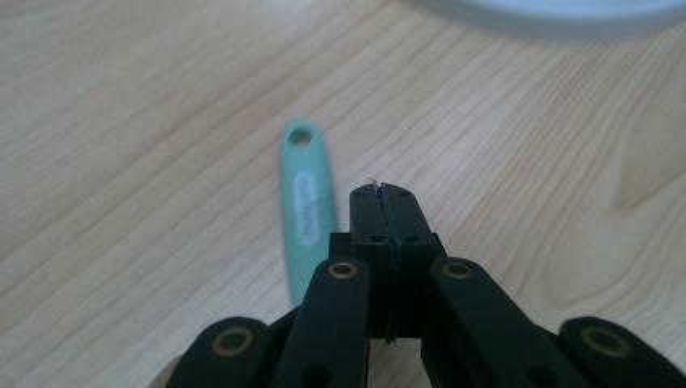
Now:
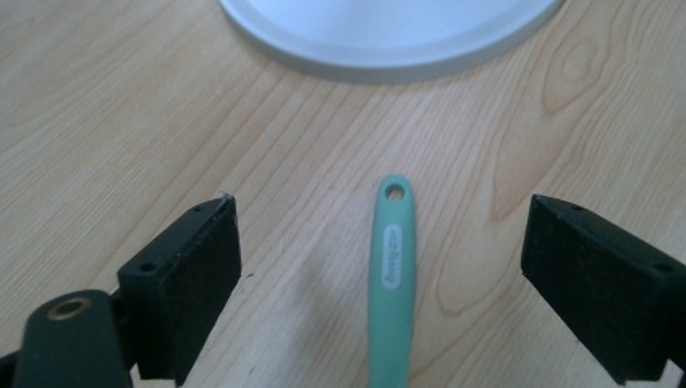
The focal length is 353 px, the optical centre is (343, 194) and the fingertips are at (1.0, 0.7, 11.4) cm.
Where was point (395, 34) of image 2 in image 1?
out of view
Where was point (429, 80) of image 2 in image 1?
[560, 39]
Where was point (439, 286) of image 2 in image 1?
[547, 268]
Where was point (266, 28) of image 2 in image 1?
out of view
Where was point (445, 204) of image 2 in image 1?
[564, 177]
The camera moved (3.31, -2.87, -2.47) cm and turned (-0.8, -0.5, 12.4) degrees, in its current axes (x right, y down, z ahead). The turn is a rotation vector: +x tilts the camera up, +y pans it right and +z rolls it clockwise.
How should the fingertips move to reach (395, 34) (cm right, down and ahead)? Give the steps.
In image 1: out of view, so can't triangulate
Depth by eye: about 16.6 cm
Right of the camera = (x - centre x) * depth / focal length = (395 - 343) * 16.6 / 353 = 2.4 cm
Down from the camera = (y - centre y) * depth / focal length = (34 - 194) * 16.6 / 353 = -7.5 cm
Offset = (right, down, depth) - fingertips = (2.4, -7.5, 16.6) - (1.0, 0.7, 11.4) = (1.4, -8.2, 5.2) cm
Between the fingers? no
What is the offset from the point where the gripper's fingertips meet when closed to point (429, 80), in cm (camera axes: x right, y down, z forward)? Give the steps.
In image 1: (560, 39)
Lens distortion: small
With the camera's turn undone = (560, 39) rotated by (0.8, 0.5, -12.4) degrees = (526, -12)
Disparity in x = 526 - 429 = 97 px
Pixels from centre = 526 - 343 = 183 px
Depth = (focal length * move right - pixels from centre * move ahead) / disparity = (353 * 3.31 - 183 * (-2.47)) / 97 = (1168.43 - (-452.01)) / 97 = 1620.44 / 97 = 16.7 cm
Right of the camera = (x - centre x) * depth / focal length = (429 - 343) * 16.7 / 353 = 4.1 cm
Down from the camera = (y - centre y) * depth / focal length = (80 - 194) * 16.7 / 353 = -5.4 cm
Offset = (right, down, depth) - fingertips = (4.1, -5.4, 16.7) - (1.0, 0.7, 11.4) = (3.1, -6.1, 5.3) cm
Between the fingers? no
